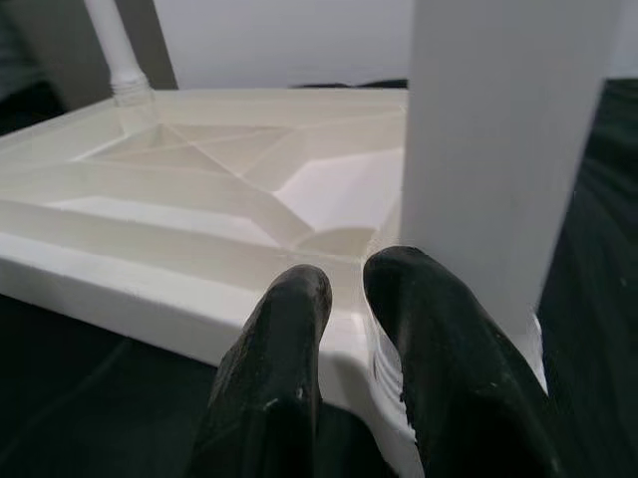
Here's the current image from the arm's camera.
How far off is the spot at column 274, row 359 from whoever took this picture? It's 6.2 centimetres away.
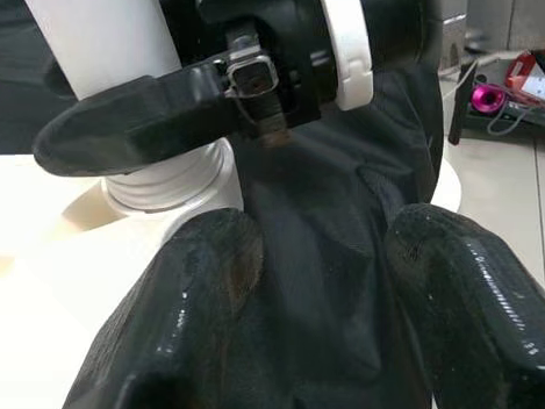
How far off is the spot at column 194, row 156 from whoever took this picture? It's 16.5 centimetres away.
